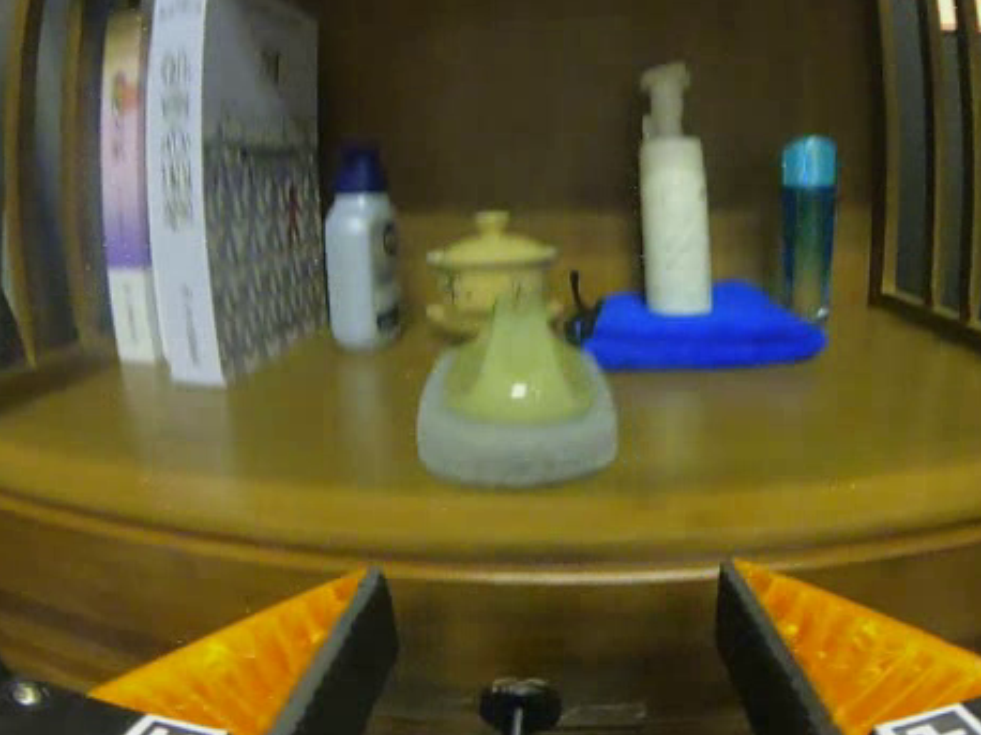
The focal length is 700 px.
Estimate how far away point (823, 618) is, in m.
0.114
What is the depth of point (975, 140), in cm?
35.1
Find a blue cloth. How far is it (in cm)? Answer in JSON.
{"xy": [744, 335], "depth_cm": 36.6}
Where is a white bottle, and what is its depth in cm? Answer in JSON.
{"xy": [675, 185], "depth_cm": 43.2}
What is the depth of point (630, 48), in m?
0.503
